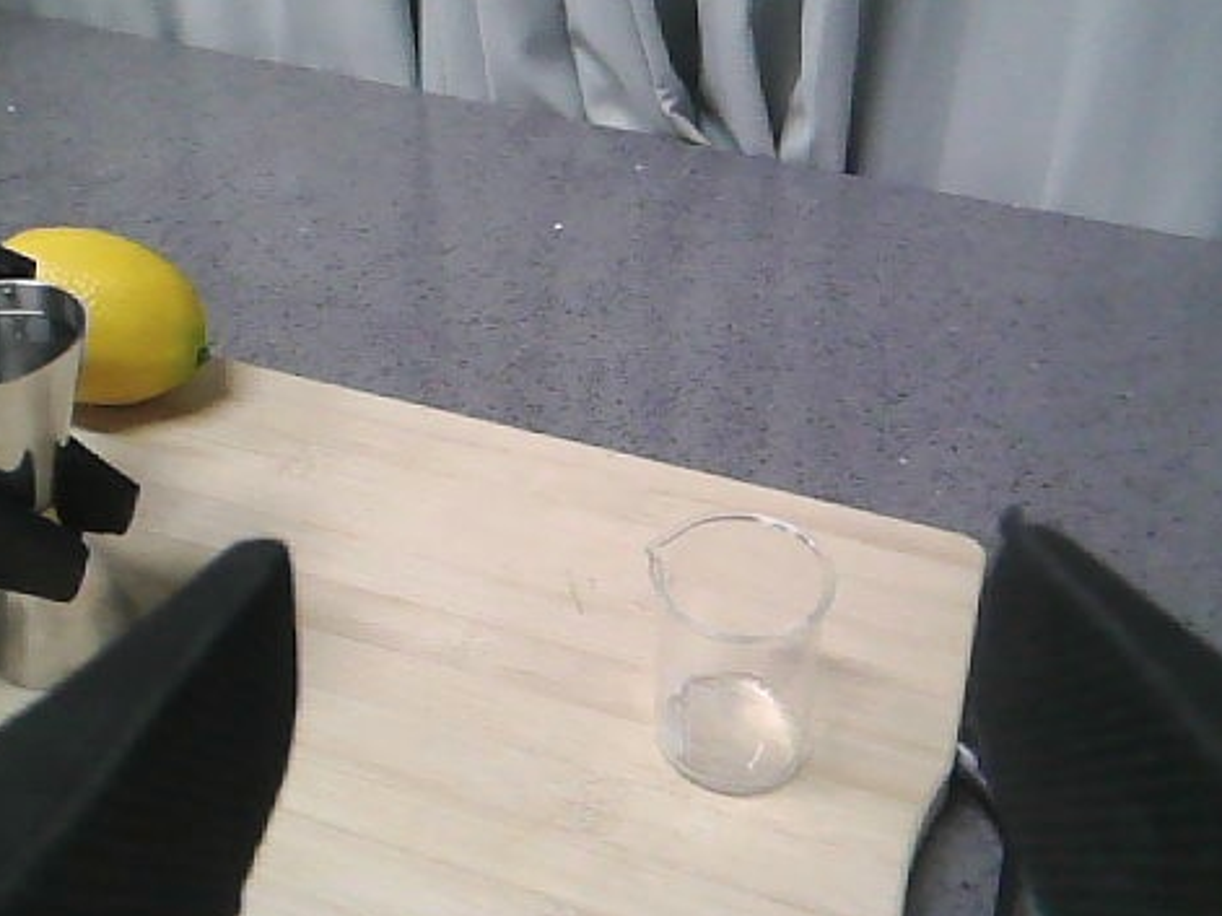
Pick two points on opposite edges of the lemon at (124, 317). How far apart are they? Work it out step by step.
Physical span ≈ 6.6 cm
Opposite edges: (83, 229), (160, 393)
Apparent span = √((160 − 83)² + (393 − 229)²) = 181 px
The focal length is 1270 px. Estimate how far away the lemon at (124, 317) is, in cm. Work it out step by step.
Distance = focal length × physical span ÷ apparent span = 1270 × 6.6 ÷ 181 = 46.3 cm
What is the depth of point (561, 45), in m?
0.79
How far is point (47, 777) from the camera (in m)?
0.08
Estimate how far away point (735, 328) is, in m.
0.59
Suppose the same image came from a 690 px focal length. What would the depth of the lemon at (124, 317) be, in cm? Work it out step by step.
Distance = focal length × physical span ÷ apparent span = 690 × 6.6 ÷ 181 = 25.2 cm
